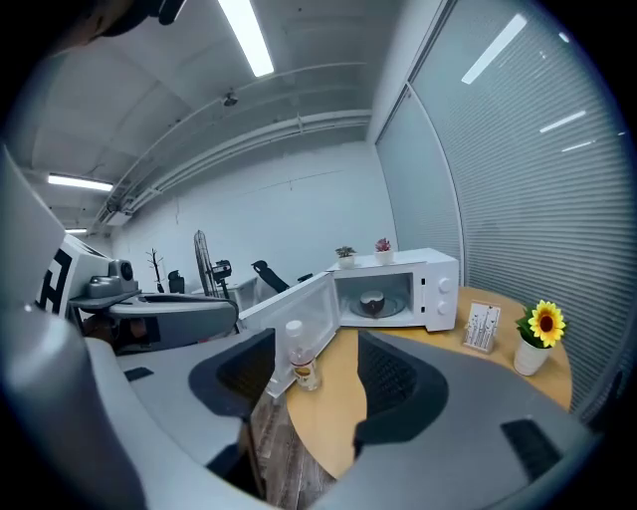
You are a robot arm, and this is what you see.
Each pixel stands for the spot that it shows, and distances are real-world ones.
The point at (234,235) and the point at (313,183) sit about 1.54 m from each other.
Given the point at (389,161) and the point at (379,199), the farther one from the lens is the point at (379,199).
Seen from the camera, the point at (313,183) lies at a depth of 2.19 m.
The real-world distance between the point at (311,122) and the point at (379,199) is approximately 1.48 m.
The front-to-back separation from the point at (257,308) back to the point at (234,235) is 2.02 m.
